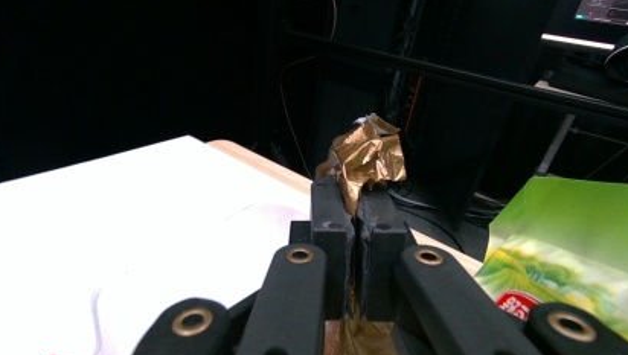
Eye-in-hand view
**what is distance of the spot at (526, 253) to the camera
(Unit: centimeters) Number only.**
15.0

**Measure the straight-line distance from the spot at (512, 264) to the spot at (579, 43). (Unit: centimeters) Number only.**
129.8

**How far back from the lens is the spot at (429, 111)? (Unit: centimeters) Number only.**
164.2

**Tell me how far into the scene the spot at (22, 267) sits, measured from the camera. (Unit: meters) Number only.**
0.268

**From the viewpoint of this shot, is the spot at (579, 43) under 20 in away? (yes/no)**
No.

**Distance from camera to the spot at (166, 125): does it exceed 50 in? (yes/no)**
No.

